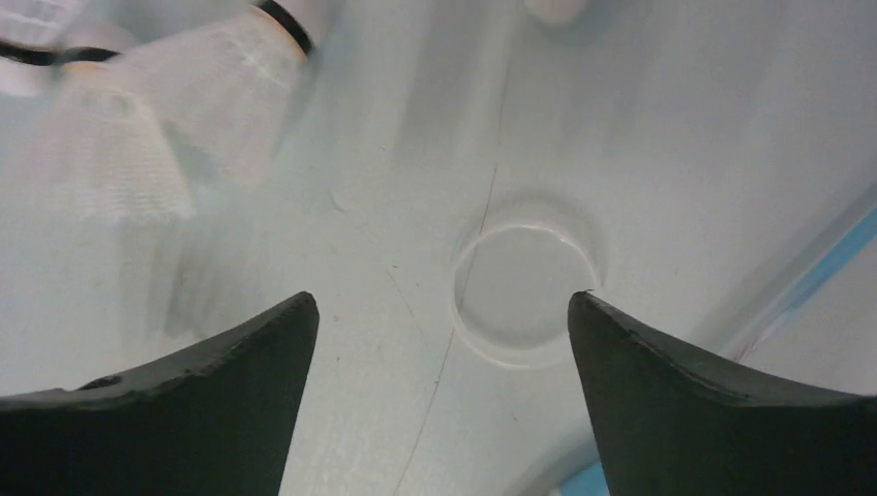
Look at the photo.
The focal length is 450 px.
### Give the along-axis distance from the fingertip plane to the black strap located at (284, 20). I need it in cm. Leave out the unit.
9.1

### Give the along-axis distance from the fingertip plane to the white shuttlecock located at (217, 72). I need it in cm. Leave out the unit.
8.2

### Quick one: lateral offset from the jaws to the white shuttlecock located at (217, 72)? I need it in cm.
left: 8.7

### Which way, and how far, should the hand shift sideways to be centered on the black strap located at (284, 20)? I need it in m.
left: 0.059

